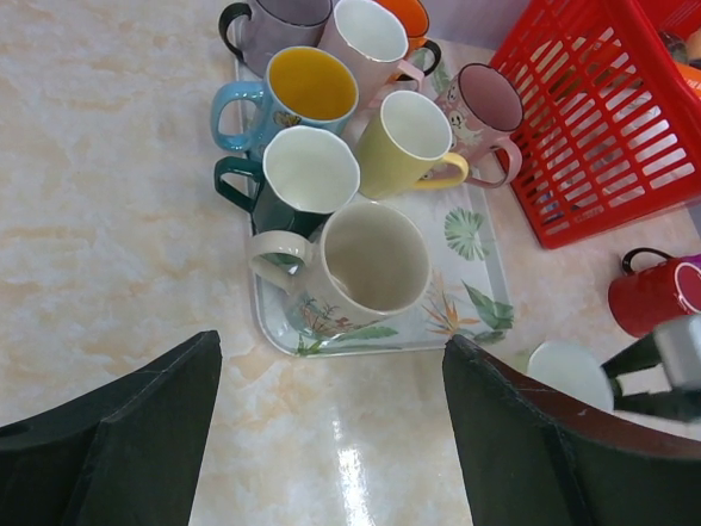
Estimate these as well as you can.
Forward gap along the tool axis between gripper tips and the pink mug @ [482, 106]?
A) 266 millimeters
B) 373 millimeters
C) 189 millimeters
B
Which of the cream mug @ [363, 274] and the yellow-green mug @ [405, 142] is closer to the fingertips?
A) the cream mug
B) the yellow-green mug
A
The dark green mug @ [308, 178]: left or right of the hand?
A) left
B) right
A
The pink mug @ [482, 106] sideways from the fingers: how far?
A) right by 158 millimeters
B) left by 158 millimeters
A
